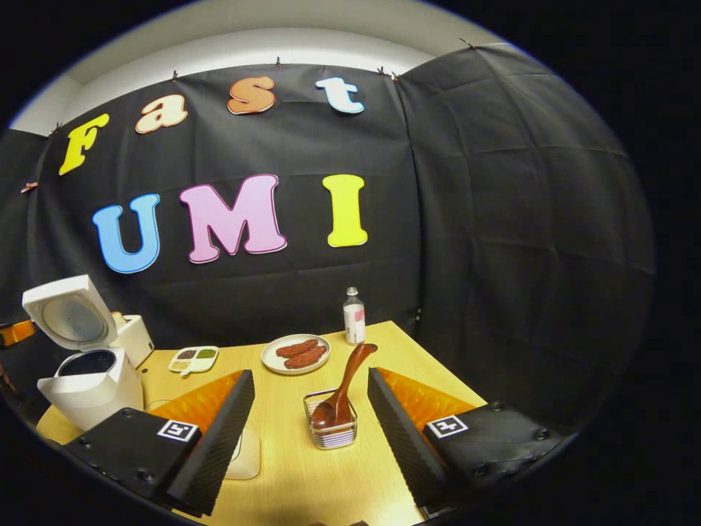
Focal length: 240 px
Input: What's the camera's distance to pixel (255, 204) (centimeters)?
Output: 72.6 centimeters.
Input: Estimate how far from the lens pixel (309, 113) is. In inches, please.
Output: 29.7 inches.
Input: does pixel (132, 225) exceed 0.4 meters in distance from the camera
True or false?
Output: True.
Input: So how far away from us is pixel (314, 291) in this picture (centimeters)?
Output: 84.6 centimeters.
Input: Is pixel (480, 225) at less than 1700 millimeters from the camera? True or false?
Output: True.
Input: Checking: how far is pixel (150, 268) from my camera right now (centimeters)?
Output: 59.9 centimeters.
